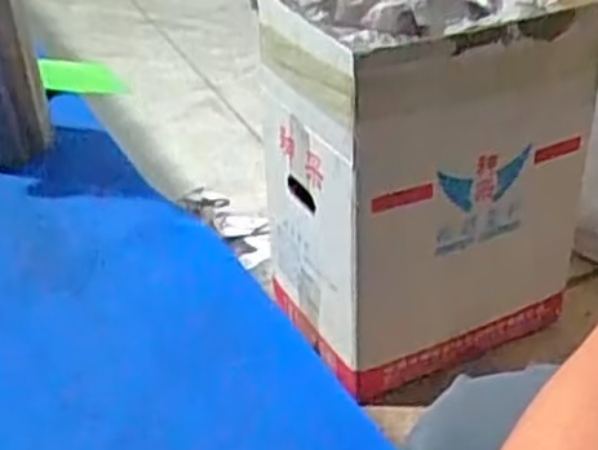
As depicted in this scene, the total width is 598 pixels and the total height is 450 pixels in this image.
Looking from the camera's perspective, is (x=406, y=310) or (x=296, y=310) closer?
(x=406, y=310)

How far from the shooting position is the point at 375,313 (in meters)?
1.251

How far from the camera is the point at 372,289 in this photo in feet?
4.028

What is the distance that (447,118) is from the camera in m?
1.089

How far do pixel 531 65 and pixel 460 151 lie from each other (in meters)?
0.139

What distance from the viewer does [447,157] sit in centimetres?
114.1

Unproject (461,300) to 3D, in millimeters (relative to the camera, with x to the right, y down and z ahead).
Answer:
(244, 113, 1318)

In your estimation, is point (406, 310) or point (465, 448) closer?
point (465, 448)

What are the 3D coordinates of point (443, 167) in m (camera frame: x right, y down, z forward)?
(0.188, -0.075, 1.151)

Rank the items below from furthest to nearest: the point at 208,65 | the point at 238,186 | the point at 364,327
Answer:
1. the point at 208,65
2. the point at 238,186
3. the point at 364,327

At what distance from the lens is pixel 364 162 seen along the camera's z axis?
1074 mm

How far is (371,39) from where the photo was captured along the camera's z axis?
50.56 inches

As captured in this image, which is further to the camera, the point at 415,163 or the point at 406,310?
the point at 406,310

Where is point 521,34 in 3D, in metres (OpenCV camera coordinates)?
(0.272, -0.233, 1.083)

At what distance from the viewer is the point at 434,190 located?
117.0cm

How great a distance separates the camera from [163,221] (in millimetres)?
589

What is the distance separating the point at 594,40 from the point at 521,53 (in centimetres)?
13.9

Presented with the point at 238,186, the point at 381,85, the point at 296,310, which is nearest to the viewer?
the point at 381,85

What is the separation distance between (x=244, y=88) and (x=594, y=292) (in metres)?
1.495

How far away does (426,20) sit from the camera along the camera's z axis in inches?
50.58

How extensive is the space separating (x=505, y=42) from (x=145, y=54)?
1.877 meters

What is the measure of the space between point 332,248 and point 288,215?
0.394 feet

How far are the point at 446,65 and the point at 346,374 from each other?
49.8 centimetres
